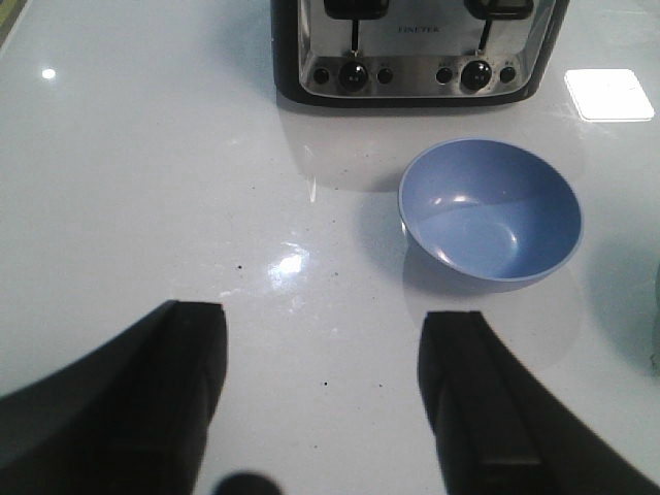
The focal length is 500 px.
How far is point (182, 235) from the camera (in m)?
0.427
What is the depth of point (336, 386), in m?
0.354
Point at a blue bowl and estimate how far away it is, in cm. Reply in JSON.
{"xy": [485, 205], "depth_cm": 43.7}
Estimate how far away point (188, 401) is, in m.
0.082
